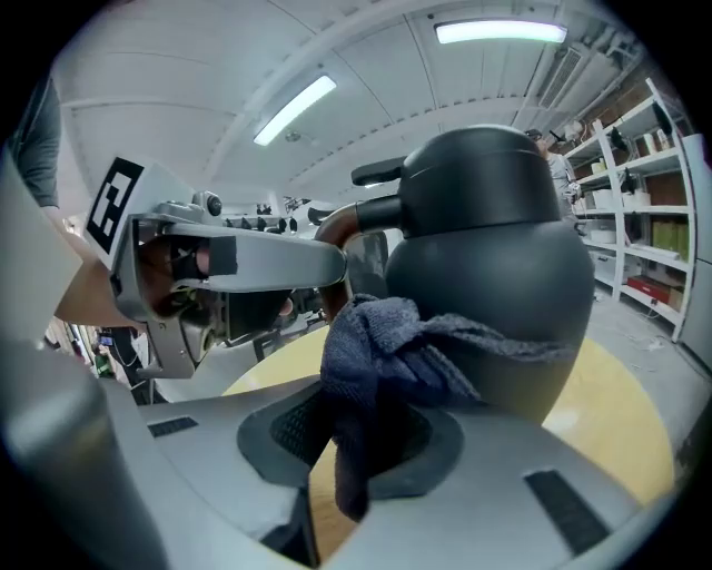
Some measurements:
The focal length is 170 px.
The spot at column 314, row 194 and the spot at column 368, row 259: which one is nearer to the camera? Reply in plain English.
It looks like the spot at column 368, row 259 is nearer.
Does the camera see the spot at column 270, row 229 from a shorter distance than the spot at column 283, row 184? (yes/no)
Yes.
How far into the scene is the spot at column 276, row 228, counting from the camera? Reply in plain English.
I'd estimate 2.87 meters.
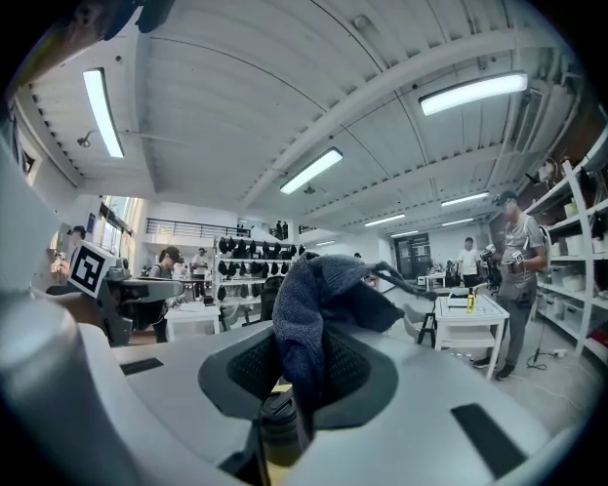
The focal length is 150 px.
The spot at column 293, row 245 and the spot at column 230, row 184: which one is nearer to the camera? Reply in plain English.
It looks like the spot at column 230, row 184 is nearer.
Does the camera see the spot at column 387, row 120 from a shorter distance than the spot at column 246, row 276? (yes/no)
Yes.
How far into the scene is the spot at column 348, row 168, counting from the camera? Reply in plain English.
I'd estimate 2.44 meters.
